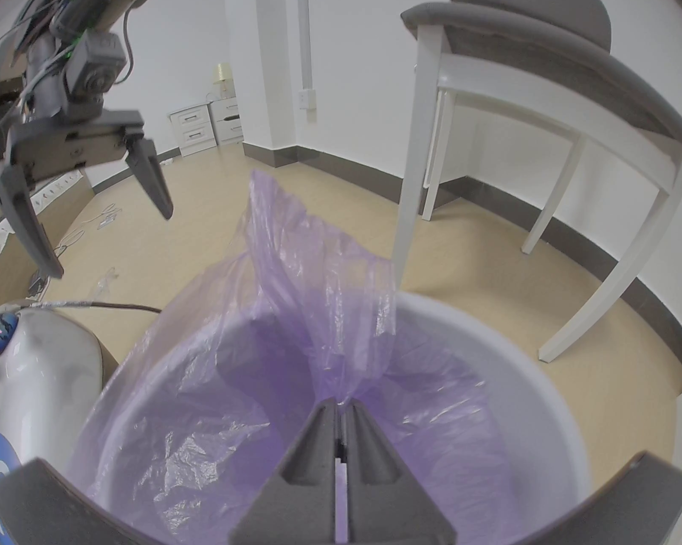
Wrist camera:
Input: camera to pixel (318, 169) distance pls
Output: 101.3 centimeters
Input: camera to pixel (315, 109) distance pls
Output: 84.1 centimeters
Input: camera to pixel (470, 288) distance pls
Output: 44.4 centimeters
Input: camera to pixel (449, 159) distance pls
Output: 61.7 centimeters
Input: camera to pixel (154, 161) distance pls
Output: 13.5 centimeters
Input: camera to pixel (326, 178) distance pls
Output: 92.3 centimeters
